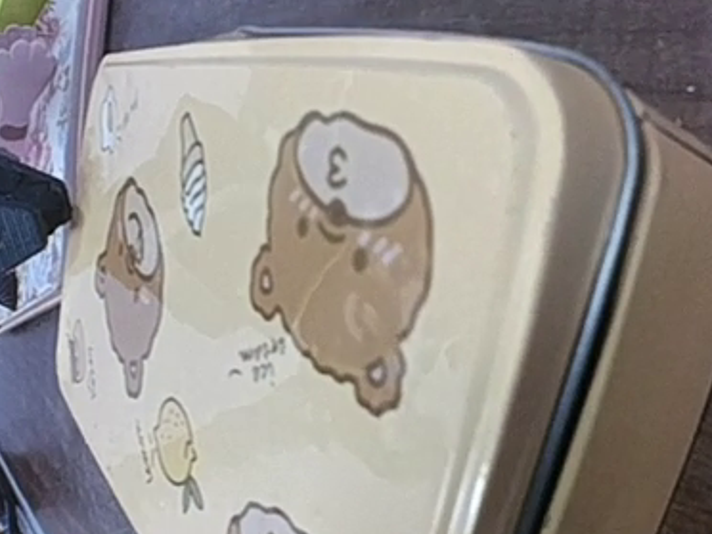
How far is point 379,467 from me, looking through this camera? Estimated at 3.0 inches.
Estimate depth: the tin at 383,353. The depth is 3.0 inches.
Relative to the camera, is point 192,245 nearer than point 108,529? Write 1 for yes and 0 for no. 1
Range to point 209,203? Depth: 4.5 inches.
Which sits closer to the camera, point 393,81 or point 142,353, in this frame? Point 393,81 is closer to the camera.
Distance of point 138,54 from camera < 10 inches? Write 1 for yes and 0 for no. 1
